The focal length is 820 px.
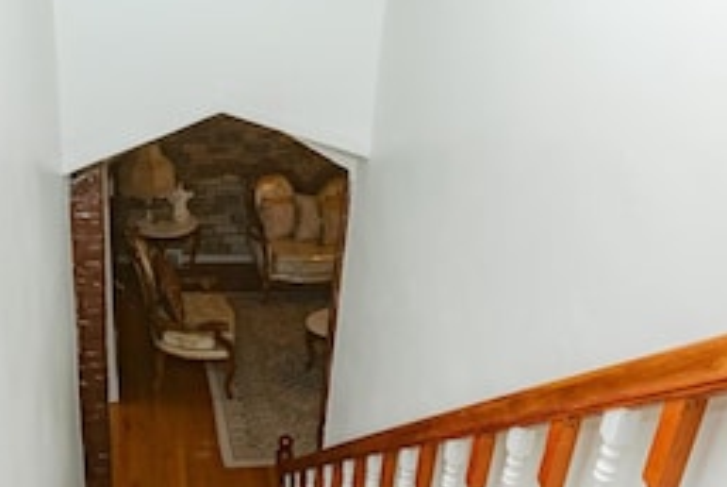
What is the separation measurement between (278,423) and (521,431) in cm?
374

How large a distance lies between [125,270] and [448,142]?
462 centimetres

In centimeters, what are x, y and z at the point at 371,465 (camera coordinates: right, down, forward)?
(2, 64, 232)

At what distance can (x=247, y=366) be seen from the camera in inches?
220

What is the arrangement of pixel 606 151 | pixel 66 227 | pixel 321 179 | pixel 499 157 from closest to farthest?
pixel 606 151
pixel 499 157
pixel 66 227
pixel 321 179

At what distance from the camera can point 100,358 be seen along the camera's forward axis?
10.4ft

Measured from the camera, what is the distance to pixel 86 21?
8.65 feet

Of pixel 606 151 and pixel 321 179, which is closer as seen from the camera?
pixel 606 151

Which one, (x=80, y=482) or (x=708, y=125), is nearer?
(x=708, y=125)

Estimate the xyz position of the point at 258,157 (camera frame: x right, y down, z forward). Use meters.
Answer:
(-0.85, -0.66, 6.52)

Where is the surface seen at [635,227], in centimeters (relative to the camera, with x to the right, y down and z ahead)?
(40, -2, 129)

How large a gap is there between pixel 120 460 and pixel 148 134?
248cm

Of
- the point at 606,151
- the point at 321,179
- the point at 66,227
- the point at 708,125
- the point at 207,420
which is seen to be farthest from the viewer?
the point at 321,179

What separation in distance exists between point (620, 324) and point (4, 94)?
51.3 inches

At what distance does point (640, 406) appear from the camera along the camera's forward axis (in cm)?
112

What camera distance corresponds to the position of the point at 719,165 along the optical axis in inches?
44.1

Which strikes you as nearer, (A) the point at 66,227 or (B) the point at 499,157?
(B) the point at 499,157

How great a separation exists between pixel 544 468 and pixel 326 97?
1905 millimetres

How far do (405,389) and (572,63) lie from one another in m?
1.19

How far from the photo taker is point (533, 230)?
1.66m

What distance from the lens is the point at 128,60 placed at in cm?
271

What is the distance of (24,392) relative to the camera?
1865 millimetres

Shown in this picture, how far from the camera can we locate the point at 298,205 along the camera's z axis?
6140 mm
